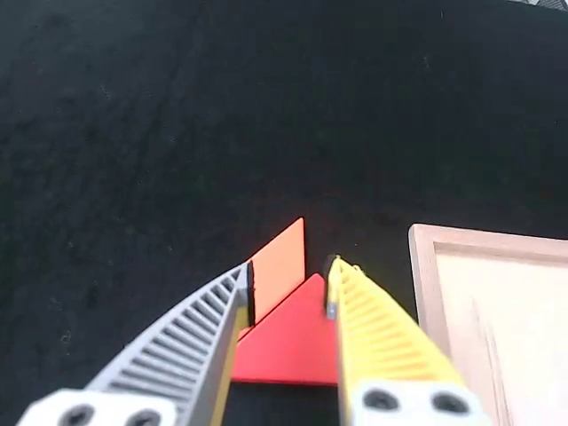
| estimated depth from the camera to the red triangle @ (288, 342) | 17.8 cm |
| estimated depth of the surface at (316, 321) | 18.3 cm |
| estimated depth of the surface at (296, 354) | 17.6 cm |
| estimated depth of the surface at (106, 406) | 7.0 cm |
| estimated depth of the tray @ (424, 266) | 20.4 cm |
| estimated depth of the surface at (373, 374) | 8.6 cm |
